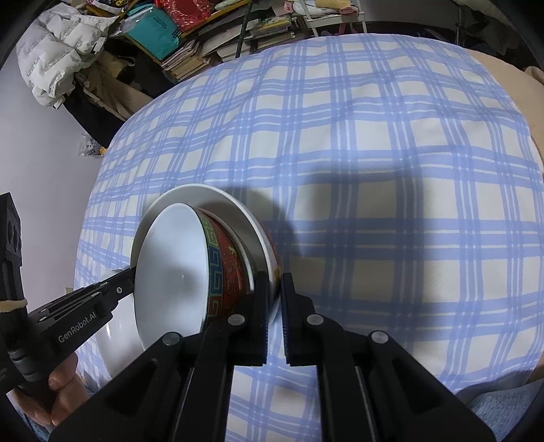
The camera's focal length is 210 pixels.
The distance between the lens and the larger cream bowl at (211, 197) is 14.2 centimetres.
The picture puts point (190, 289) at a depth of 15.5 centimetres.
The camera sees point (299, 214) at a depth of 16.1 centimetres.
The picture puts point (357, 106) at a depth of 15.8 centimetres.
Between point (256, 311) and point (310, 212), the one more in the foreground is point (256, 311).
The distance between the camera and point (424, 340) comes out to 9.8 centimetres.
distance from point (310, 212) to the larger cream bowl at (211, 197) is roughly 7.4 centimetres
